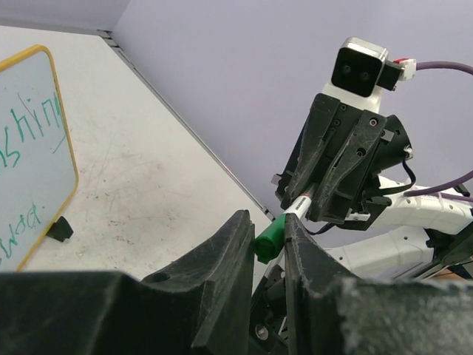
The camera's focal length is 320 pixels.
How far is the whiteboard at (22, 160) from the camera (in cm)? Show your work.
Physical size: about 23.2 cm
Edge pixels: (22, 52), (22, 264)
Size in pixels = 264 - 52 = 212 px
Depth = focal length * physical size / size in pixels = 320 * 23.2 / 212 = 35.0 cm
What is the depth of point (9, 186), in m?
0.33
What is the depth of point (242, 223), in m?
0.12
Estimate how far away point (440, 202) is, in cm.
47.3
